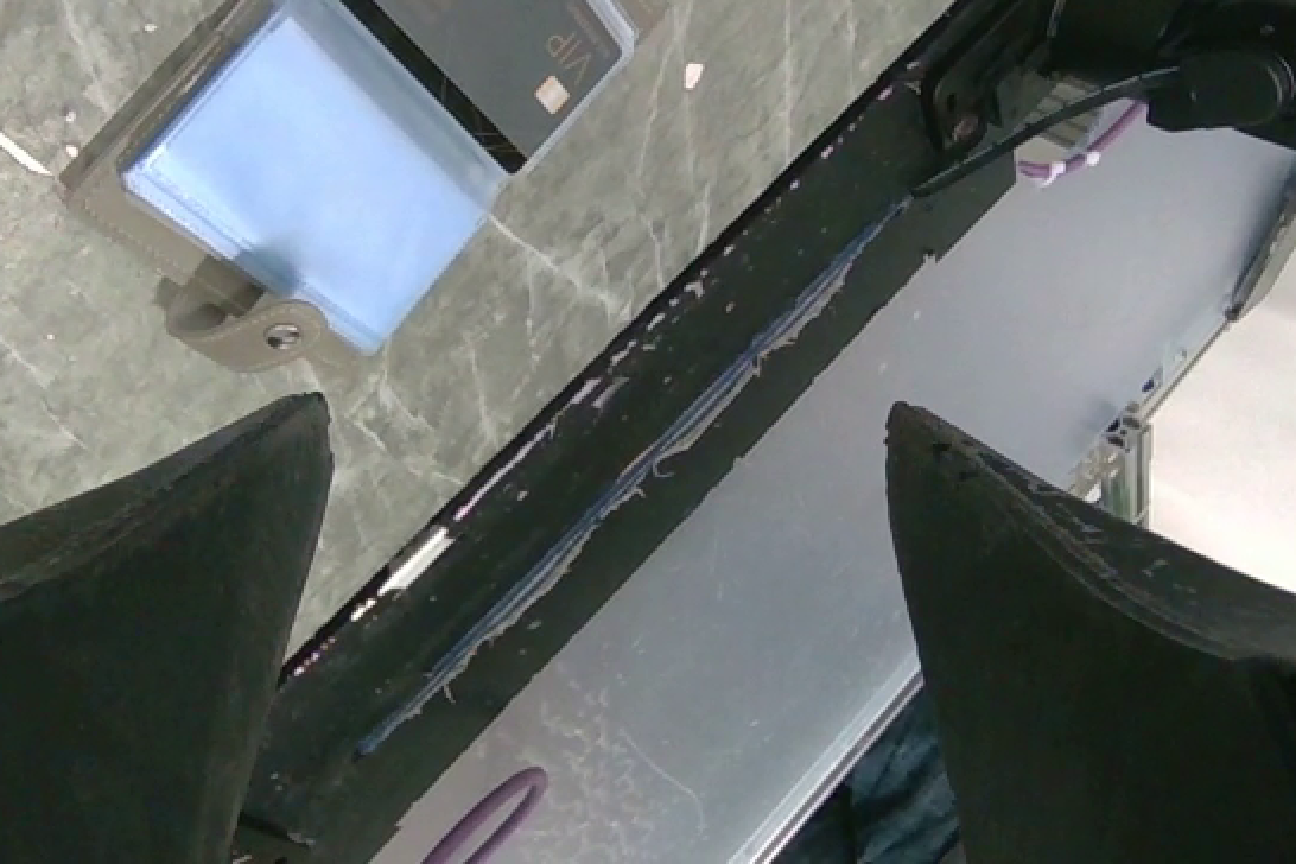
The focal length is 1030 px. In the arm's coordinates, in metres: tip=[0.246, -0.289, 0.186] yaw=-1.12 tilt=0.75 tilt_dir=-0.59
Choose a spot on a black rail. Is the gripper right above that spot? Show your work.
Black rail: pixel (782, 283)
Going straight down, the gripper lands at: (220, 112)
Error right in the picture ≈ 0.231 m
Error up in the picture ≈ -0.136 m
Picture right, in the arm's axes = (cos(yaw), sin(yaw)) = (cos(-1.12), sin(-1.12)) = (0.436, -0.900)
Picture up, in the arm's axes = (-sin(yaw), cos(yaw)) = (0.900, 0.436)
Move = error right × picture right + error up × picture up = 0.231 × (0.436, -0.900) + (-0.136) × (0.900, 0.436) = (-0.022, -0.267) m
Target = tip + move = (0.246, -0.289) + (-0.022, -0.267) = (0.224, -0.556) m
Distance to move = √((-0.022)² + (-0.267)²) = 0.268 m
Lined up (within 0.02 m)? 0.268 ≥ 0.02, so no
